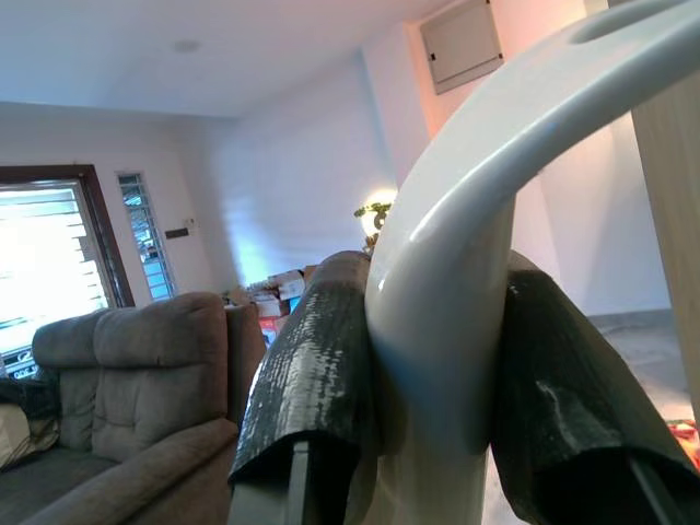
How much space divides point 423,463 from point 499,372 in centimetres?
2.2

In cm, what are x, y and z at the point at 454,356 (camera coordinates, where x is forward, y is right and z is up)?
(6.3, 1.5, -1.4)

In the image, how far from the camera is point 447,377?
0.213 feet

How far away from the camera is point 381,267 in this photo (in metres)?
0.064

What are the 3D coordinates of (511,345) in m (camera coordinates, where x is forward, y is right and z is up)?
(0.063, 0.023, -0.013)

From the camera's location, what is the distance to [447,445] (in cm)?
7.2

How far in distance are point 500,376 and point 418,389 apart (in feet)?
0.040

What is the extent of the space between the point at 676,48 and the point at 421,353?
60mm

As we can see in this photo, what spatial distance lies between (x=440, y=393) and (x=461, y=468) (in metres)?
0.020

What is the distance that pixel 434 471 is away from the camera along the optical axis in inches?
2.98

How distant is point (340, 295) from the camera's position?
0.230 ft

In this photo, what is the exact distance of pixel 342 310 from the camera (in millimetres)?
68

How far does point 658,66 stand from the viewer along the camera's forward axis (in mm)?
68

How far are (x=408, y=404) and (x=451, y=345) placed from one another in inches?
0.50

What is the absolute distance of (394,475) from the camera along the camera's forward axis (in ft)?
0.252

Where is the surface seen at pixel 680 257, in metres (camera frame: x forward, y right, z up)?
(0.873, 0.653, -0.004)

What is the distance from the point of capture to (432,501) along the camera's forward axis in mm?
80
